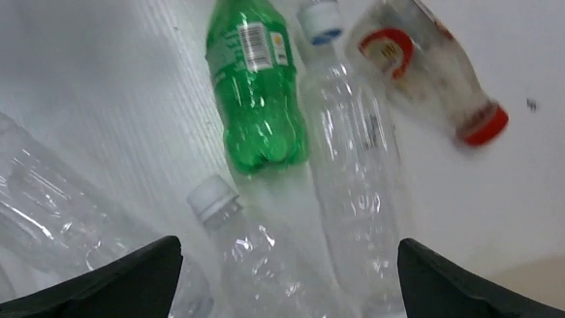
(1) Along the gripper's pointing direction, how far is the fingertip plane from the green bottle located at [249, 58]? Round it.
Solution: about 6 in
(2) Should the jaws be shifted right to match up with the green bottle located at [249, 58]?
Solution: no
